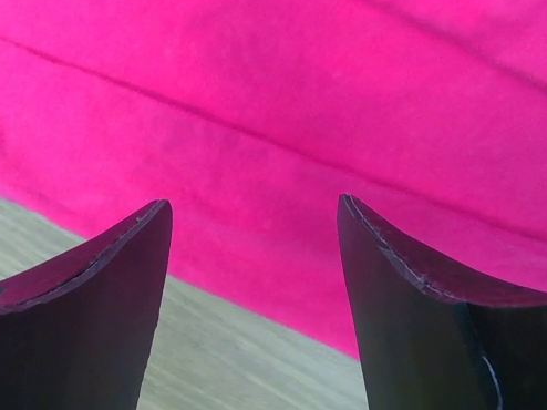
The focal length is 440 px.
Along the tool axis, the fabric at (277,45) sits beyond the tool tip by 0.093m.
The left-right offset of the fabric at (277,45) with respect to the end effector is 0.010m right.
